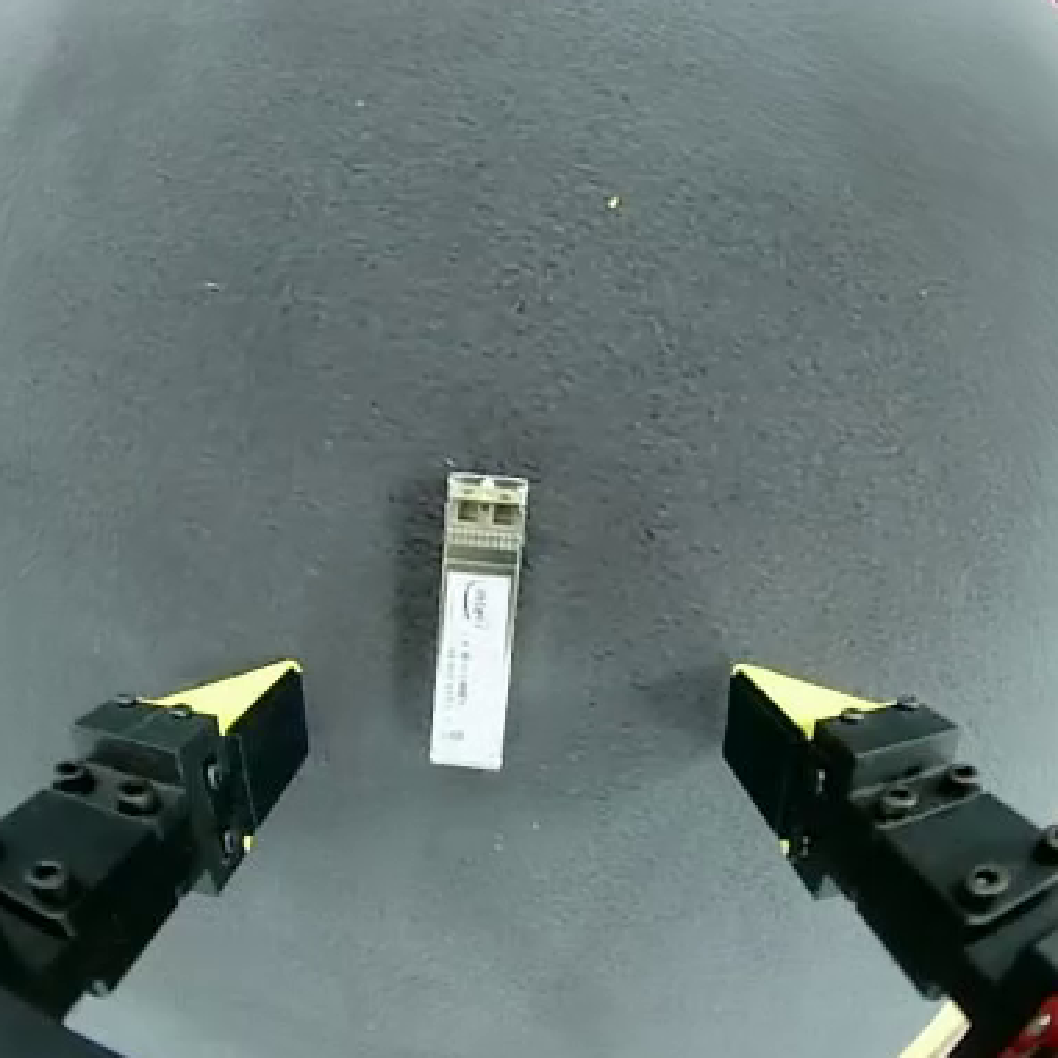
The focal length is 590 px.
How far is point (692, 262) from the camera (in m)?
0.110
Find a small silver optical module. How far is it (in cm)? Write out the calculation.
Pixel: (490, 504)
Edge pixels: (441, 618), (513, 624)
Span in pixels = √((513 - 441)² + (624 - 618)²) = 72 px
Physical span ≈ 1.3 cm
Depth = focal length × physical span / span in pixels = 590 × 1.3 / 72 = 10.7 cm
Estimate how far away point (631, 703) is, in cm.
10.6
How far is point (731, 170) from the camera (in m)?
0.110
